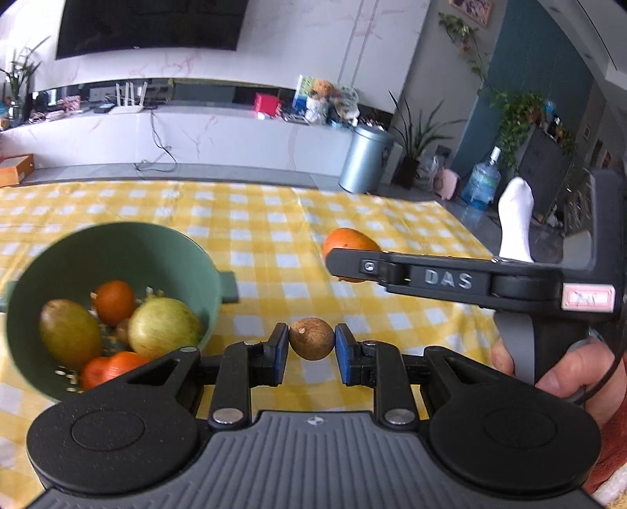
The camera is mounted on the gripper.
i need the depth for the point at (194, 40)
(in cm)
about 118.8 centimetres
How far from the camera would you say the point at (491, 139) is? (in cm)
about 220.3 centimetres
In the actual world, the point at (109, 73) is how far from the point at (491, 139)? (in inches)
about 121.0 inches
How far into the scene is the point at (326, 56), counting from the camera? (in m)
about 1.526 metres
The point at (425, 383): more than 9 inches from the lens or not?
no
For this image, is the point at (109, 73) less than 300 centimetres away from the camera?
yes
